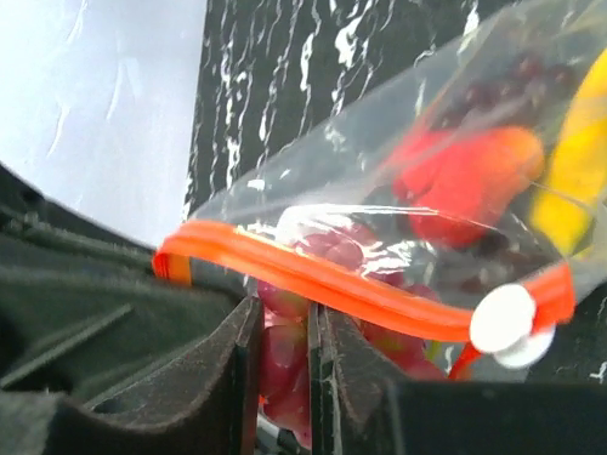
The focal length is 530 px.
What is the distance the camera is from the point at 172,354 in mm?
173

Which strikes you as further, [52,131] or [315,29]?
[52,131]

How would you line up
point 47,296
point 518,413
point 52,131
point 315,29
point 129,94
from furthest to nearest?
point 129,94 → point 52,131 → point 315,29 → point 47,296 → point 518,413

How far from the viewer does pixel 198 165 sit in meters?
0.648

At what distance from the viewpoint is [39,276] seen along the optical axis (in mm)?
155

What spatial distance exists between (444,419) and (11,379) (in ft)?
0.553

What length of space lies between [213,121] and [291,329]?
0.515 m

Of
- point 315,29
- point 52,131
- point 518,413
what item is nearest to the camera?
point 518,413

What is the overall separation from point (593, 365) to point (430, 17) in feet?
0.889

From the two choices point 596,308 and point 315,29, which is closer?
point 596,308

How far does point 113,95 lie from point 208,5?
0.523ft

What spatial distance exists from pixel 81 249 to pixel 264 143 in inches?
15.60

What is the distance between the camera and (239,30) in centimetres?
59.9

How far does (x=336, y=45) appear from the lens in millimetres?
477

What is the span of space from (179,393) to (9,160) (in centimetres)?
59.0

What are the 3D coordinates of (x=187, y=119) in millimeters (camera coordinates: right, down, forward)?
(-146, -136, 674)

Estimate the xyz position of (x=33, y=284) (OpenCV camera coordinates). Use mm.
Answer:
(-80, 17, 156)

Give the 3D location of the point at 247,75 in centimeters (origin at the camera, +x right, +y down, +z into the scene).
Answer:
(-6.1, -16.5, 58.2)

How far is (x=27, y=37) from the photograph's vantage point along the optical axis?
1.883 ft

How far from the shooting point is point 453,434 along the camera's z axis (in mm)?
35

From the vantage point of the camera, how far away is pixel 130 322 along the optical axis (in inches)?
6.60

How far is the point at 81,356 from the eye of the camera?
0.573ft

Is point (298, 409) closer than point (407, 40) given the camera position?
Yes
